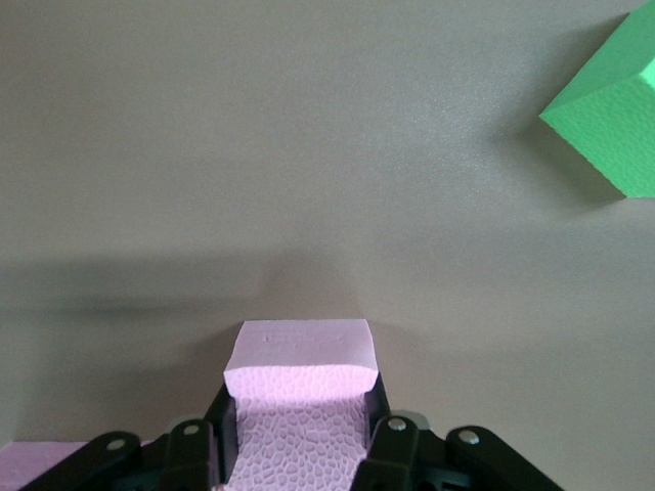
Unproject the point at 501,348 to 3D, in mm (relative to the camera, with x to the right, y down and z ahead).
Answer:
(87, 51, 199)

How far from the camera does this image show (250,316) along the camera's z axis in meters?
0.196

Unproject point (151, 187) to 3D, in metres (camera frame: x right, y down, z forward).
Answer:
(-0.085, -0.028, 0.188)

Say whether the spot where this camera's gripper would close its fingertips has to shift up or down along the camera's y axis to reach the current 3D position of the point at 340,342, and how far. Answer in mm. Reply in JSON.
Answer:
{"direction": "up", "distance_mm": 24}

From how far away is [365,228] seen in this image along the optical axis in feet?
0.627

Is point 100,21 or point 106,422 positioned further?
point 106,422

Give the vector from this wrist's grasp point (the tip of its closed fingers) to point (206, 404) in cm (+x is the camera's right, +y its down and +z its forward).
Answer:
(-5.2, 2.1, 3.7)

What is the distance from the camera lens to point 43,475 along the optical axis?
96 millimetres

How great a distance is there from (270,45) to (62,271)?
14.8 cm

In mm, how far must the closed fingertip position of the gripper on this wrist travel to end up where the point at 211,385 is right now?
62

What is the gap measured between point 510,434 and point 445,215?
0.393 feet

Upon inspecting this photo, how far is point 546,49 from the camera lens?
18.1 cm

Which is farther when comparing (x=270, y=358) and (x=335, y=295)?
(x=335, y=295)

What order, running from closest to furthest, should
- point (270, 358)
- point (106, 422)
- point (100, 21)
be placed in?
point (270, 358)
point (100, 21)
point (106, 422)

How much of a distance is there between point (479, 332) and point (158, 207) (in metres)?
0.169

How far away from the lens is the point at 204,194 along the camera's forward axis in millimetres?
189

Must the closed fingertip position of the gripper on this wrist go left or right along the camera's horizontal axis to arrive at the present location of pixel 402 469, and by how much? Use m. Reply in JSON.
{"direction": "right", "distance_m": 0.027}

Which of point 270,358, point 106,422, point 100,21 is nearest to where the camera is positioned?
point 270,358

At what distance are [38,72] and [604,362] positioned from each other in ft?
1.015

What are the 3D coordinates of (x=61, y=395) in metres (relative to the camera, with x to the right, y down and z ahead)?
(-0.137, 0.076, 0.200)

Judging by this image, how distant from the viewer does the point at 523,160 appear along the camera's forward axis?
18.7 cm

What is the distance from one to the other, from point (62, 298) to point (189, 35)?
0.141 meters

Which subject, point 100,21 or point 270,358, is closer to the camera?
point 270,358

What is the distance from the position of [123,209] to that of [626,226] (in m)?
0.244

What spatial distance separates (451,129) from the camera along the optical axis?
7.29 inches

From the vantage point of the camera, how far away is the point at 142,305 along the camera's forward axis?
0.195m

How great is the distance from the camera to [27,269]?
7.57 inches
